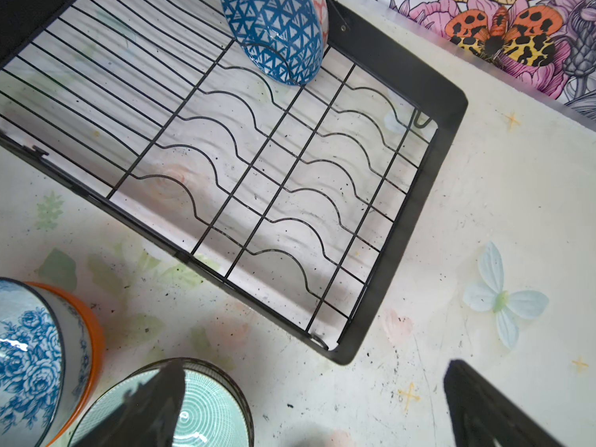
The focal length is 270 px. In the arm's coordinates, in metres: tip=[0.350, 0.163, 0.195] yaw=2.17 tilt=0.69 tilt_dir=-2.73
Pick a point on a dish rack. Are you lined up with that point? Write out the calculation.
Dish rack: at (274, 181)
Where the gripper would land, going straight down: (285, 315)
Offset right in the picture ≈ -0.015 m
Offset up in the picture ≈ 0.127 m
Picture right, in the arm's axes = (cos(yaw), sin(yaw)) = (cos(2.17), sin(2.17)) = (-0.564, 0.826)
Picture up, in the arm's axes = (-sin(yaw), cos(yaw)) = (-0.826, -0.564)
Move = offset right × picture right + offset up × picture up = -0.015 × (-0.564, 0.826) + 0.127 × (-0.826, -0.564) = (-0.096, -0.084) m
Goal = tip + move = (0.350, 0.163) + (-0.096, -0.084) = (0.254, 0.079) m
Distance to move = √((-0.096)² + (-0.084)²) = 0.128 m
Lined up (within 0.02 m)? 0.128 ≥ 0.02, so no
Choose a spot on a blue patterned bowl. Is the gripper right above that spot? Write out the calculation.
Blue patterned bowl: at (274, 5)
Where the gripper would land, going straight down: (285, 315)
Offset right in the picture ≈ -0.020 m
Offset up in the picture ≈ 0.257 m
Picture right, in the arm's axes = (cos(yaw), sin(yaw)) = (cos(2.17), sin(2.17)) = (-0.564, 0.826)
Picture up, in the arm's axes = (-sin(yaw), cos(yaw)) = (-0.826, -0.564)
Move = offset right × picture right + offset up × picture up = -0.020 × (-0.564, 0.826) + 0.257 × (-0.826, -0.564) = (-0.201, -0.161) m
Goal = tip + move = (0.350, 0.163) + (-0.201, -0.161) = (0.149, 0.002) m
Distance to move = √((-0.201)² + (-0.161)²) = 0.258 m
Lined up (within 0.02 m)? 0.258 ≥ 0.02, so no
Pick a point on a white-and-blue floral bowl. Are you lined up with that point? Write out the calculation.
White-and-blue floral bowl: at (16, 334)
Where the gripper would land, going straight down: (285, 315)
Offset right in the picture ≈ -0.212 m
Offset up in the picture ≈ -0.005 m
Picture right, in the arm's axes = (cos(yaw), sin(yaw)) = (cos(2.17), sin(2.17)) = (-0.564, 0.826)
Picture up, in the arm's axes = (-sin(yaw), cos(yaw)) = (-0.826, -0.564)
Move = offset right × picture right + offset up × picture up = -0.212 × (-0.564, 0.826) + (-0.005) × (-0.826, -0.564) = (0.124, -0.172) m
Goal = tip + move = (0.350, 0.163) + (0.124, -0.172) = (0.474, -0.009) m
Distance to move = √(0.124² + (-0.172)²) = 0.212 m
Lined up (within 0.02 m)? 0.212 ≥ 0.02, so no
